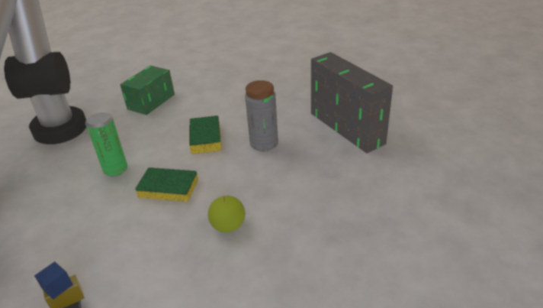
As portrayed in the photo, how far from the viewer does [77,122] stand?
1120 mm

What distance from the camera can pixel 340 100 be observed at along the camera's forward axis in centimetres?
102.3

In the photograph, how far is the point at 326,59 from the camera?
1052 millimetres

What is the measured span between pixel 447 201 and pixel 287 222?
314 mm

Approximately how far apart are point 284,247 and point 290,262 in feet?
0.119

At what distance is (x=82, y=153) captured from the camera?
42.35 inches

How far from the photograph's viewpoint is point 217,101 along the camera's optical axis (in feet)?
4.035

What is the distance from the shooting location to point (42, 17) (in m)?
1.033

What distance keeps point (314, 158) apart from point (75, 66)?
875 mm

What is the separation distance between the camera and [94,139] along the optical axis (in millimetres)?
939

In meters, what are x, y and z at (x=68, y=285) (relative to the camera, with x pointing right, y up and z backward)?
(-0.305, -0.197, -0.701)

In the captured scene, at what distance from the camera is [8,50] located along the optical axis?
156.7cm

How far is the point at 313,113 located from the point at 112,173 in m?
0.490

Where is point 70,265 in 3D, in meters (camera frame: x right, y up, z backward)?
(-0.349, -0.194, -0.811)

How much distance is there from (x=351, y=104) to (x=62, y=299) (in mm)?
656

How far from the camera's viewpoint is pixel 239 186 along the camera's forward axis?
95.2 cm

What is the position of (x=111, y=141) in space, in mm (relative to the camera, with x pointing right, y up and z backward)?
(-326, 27, -950)
